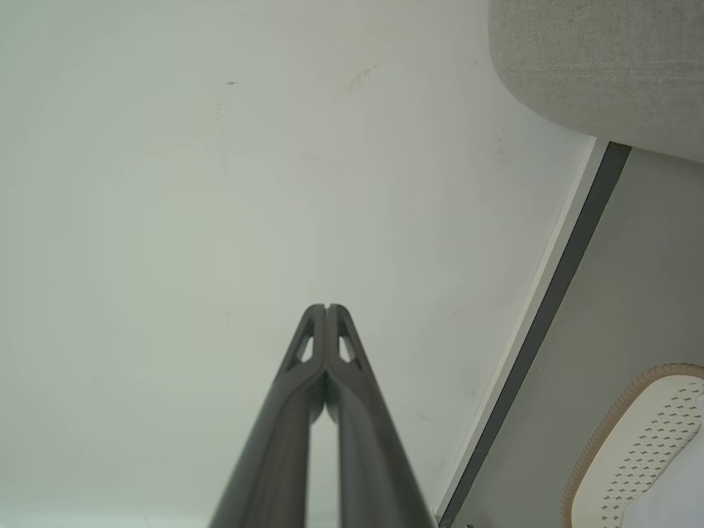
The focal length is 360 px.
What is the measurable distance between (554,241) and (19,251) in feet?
2.86

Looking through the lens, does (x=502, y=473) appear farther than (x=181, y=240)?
Yes

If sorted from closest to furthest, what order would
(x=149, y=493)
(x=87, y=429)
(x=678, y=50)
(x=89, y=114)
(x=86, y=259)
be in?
(x=678, y=50) → (x=89, y=114) → (x=86, y=259) → (x=87, y=429) → (x=149, y=493)

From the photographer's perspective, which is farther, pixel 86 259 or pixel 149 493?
pixel 149 493

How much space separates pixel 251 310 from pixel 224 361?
12.8 cm

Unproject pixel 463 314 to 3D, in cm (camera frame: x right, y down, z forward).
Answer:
(20.8, 9.5, 68.0)

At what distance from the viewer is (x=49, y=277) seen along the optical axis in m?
0.54

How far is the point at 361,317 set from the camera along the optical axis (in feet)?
2.14

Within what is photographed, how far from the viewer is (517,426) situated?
2.528 feet

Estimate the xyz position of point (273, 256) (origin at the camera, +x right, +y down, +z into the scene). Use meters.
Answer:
(-0.130, -0.013, 0.581)

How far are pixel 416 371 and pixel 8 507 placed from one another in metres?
1.07

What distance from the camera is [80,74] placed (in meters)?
0.44

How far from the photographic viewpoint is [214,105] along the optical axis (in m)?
0.48

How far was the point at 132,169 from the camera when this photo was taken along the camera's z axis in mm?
498

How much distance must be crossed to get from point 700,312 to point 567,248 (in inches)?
8.54

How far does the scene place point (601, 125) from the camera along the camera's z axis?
29.0 cm

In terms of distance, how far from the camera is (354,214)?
570 millimetres

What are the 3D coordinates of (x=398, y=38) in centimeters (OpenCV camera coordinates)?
(5.8, -28.8, 47.8)

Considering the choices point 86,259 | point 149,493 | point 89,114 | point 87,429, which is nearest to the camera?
point 89,114

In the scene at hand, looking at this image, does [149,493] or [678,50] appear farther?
[149,493]

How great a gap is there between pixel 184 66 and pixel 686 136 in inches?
20.01

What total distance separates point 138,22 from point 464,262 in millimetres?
575

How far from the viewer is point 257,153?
20.23 inches
